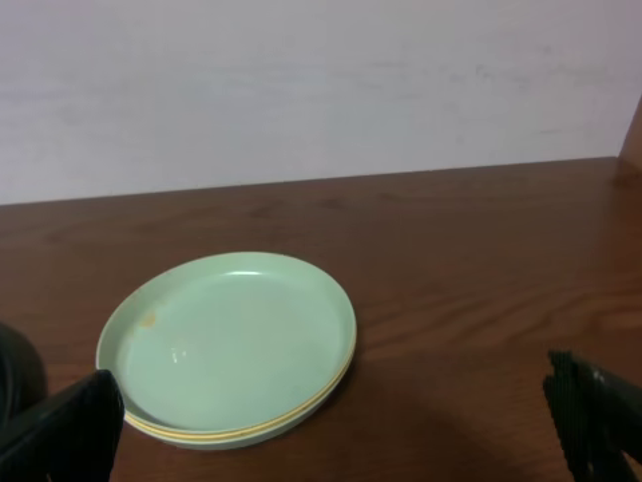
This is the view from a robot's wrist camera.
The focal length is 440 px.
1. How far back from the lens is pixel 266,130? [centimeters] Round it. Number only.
58
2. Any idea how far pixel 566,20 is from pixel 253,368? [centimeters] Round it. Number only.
58
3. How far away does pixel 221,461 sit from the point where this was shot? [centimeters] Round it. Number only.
26
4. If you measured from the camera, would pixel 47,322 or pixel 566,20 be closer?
pixel 47,322
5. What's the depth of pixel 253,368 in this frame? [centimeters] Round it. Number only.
32
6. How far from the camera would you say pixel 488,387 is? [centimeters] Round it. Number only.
30
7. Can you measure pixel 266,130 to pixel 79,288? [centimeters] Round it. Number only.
30
